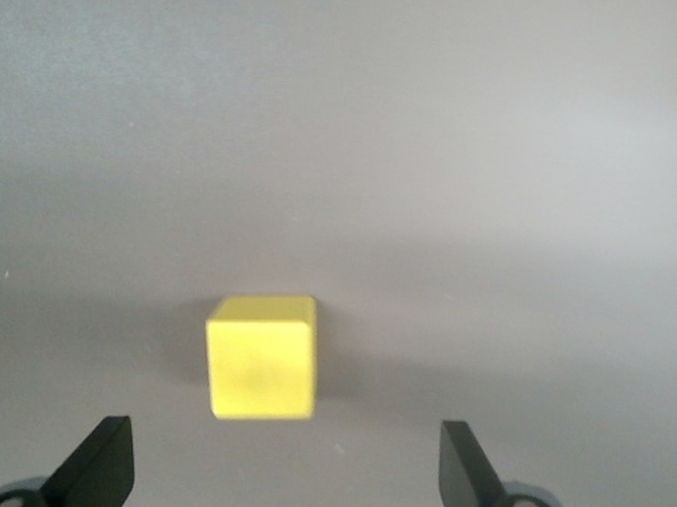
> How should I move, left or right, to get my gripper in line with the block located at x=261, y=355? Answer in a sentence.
The lateral correction needed for the block located at x=261, y=355 is to the left.
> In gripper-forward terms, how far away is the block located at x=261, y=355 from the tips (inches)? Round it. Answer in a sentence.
Only counting the approach direction, the block located at x=261, y=355 is forward of the fingertip plane by 3 inches.
